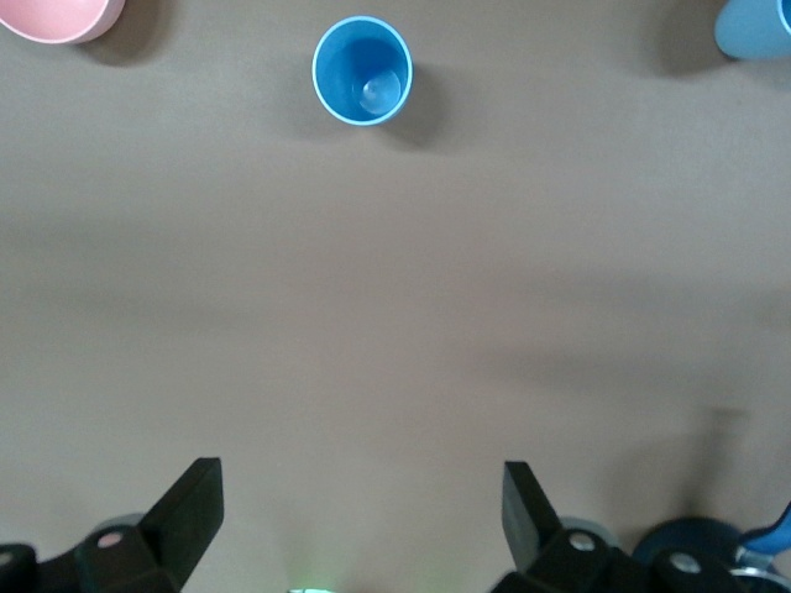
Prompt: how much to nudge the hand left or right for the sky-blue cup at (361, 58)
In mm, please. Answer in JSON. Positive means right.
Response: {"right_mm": -20}

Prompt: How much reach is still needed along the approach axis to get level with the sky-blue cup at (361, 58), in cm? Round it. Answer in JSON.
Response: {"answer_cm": 30}

